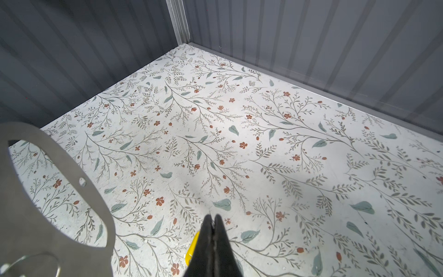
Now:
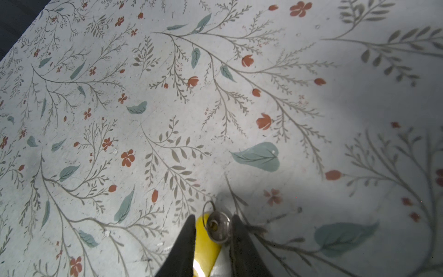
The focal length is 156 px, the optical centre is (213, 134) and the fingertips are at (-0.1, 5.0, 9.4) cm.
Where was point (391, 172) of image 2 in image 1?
[265, 212]
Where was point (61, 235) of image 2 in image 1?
[112, 245]
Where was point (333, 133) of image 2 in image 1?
[249, 197]
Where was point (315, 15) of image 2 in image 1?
[248, 149]
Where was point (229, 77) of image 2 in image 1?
[213, 168]
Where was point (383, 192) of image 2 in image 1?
[262, 219]
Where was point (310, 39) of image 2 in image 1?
[245, 159]
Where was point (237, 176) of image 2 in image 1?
[214, 212]
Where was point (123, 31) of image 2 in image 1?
[159, 130]
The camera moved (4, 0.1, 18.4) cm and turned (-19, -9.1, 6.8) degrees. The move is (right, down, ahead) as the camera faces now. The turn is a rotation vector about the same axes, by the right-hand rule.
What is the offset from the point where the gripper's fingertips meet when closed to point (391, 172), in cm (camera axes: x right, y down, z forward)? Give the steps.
Same point in image 1: (265, 212)
Lens distortion: small
Corrected for the turn = (265, 212) rotated by (19, 9.1, -6.8) degrees = (294, 150)
Disparity in x = 294 - 391 = -97 px
Pixels from centre = 294 - 213 = 81 px
Depth = (focal length * move right - pixels from centre * move ahead) / disparity = (156 * 4 - 81 * 18.4) / (-97) = (624 - 1490.4) / (-97) = -866.4 / (-97) = 8.9 cm
Right of the camera ≈ 10.2 cm
Down from the camera ≈ 2.0 cm
From the fingertips = (right, down, depth) - fingertips = (10.2, 2.0, 8.9) - (-0.1, 5.0, 9.4) = (10.3, -3.0, -0.5) cm
Would closing now pinch that exact spot? no
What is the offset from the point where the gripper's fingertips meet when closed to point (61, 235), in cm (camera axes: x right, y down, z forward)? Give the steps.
Same point in image 1: (112, 245)
Lens distortion: small
Corrected for the turn = (112, 245) rotated by (19, 9.1, -6.8) degrees = (164, 182)
Disparity in x = 164 - 61 = 103 px
Pixels from centre = 164 - 213 = -49 px
Depth = (focal length * move right - pixels from centre * move ahead) / disparity = (156 * 4 - (-49) * 18.4) / 103 = (624 - (-901.6)) / 103 = 1525.6 / 103 = 14.8 cm
Right of the camera ≈ -14.5 cm
Down from the camera ≈ 9.0 cm
From the fingertips = (right, down, depth) - fingertips = (-14.5, 9.0, 14.8) - (-0.1, 5.0, 9.4) = (-14.4, 4.0, 5.4) cm
Would closing now pinch that exact spot? no
